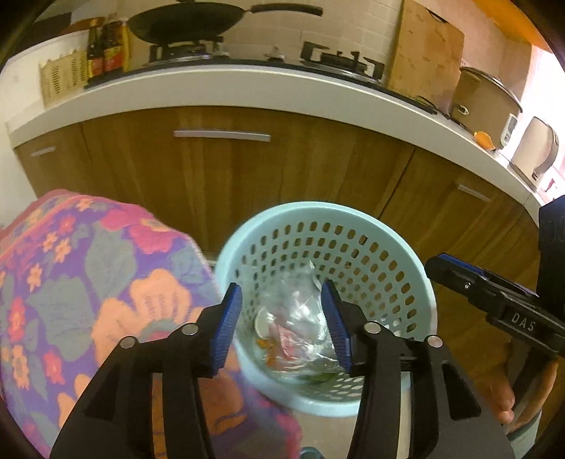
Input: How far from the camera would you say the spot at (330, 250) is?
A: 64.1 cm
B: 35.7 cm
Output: B
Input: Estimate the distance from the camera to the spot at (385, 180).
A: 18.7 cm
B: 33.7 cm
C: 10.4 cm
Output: B
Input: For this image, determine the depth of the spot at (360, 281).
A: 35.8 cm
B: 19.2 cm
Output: A
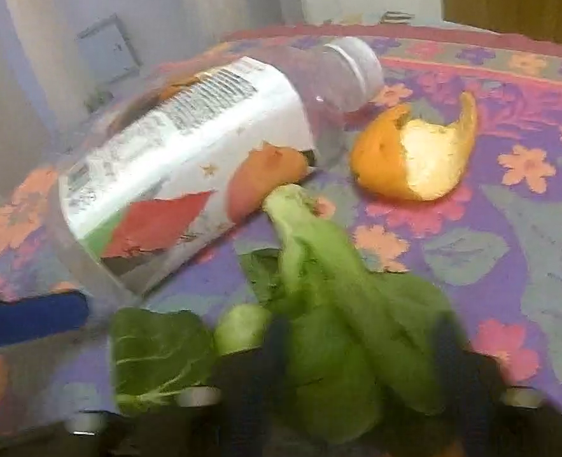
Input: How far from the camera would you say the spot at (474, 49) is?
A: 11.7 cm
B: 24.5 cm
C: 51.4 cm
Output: B
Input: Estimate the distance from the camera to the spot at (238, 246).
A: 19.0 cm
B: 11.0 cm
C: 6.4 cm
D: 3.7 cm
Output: A
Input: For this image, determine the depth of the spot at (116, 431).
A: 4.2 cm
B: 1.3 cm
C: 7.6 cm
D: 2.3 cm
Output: C
